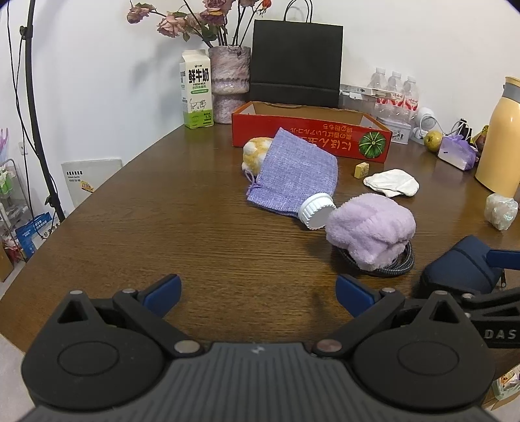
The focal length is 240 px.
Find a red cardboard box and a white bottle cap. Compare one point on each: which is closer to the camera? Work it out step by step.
Red cardboard box: at (342, 132), depth ≈ 43.1 cm
White bottle cap: at (315, 211), depth ≈ 23.3 cm
Comparison: 23.3 < 43.1
Closer to the camera: white bottle cap
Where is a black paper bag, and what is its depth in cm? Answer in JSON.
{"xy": [296, 57], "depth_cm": 55.7}
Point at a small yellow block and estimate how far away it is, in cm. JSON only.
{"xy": [361, 169], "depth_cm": 36.6}
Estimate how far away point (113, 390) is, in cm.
3.6
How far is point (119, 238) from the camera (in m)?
0.236
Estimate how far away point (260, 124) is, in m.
0.447
